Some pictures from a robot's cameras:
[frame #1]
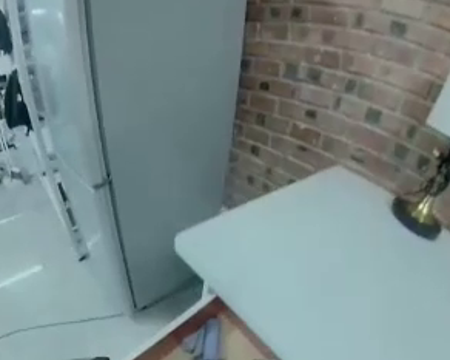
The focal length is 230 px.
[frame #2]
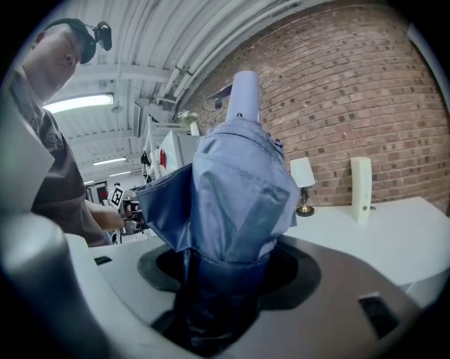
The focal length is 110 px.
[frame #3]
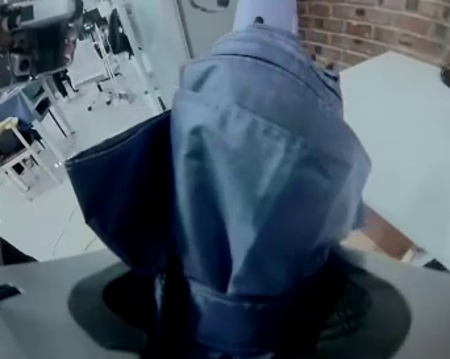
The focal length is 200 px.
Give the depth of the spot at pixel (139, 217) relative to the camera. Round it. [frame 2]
The estimated depth of the spot at pixel (139, 217) from the camera is 29 cm.
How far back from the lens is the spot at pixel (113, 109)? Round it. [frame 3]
From where the picture was taken, the spot at pixel (113, 109) is about 213 cm away.
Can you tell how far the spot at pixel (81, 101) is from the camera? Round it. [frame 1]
The camera is separated from the spot at pixel (81, 101) by 50 cm.
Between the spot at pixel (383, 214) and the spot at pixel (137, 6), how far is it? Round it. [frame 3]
A straight line from the spot at pixel (137, 6) to the spot at pixel (383, 214) would be 100 cm long.
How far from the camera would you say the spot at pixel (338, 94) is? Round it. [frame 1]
The camera sees the spot at pixel (338, 94) at a depth of 68 cm.
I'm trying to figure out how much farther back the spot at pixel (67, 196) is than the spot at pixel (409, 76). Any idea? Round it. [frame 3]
Relative to the spot at pixel (409, 76), the spot at pixel (67, 196) is further back by 105 cm.
